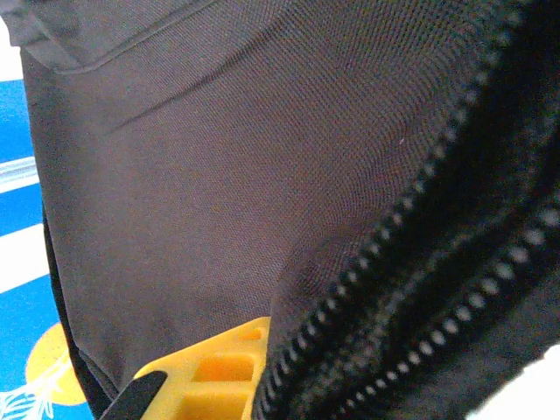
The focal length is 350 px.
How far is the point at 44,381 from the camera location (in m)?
0.644

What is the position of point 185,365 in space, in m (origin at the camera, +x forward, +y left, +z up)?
(0.065, 0.018, -0.030)

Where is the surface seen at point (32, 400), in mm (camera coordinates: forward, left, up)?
(628, 452, -350)

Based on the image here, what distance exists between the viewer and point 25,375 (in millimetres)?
637

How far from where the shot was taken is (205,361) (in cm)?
6.8

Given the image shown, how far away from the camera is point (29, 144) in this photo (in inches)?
28.07

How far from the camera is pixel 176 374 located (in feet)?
0.205

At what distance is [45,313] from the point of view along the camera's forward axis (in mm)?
686

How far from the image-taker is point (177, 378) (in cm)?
6.1

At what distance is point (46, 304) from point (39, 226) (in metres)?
0.173

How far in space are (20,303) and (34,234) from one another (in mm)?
146

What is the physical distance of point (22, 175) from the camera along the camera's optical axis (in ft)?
2.473

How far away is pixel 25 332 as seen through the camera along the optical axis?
661 mm

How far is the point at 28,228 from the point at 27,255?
0.060 metres

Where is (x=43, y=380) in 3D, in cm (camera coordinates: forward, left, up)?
(64.5, 44.5, -32.2)
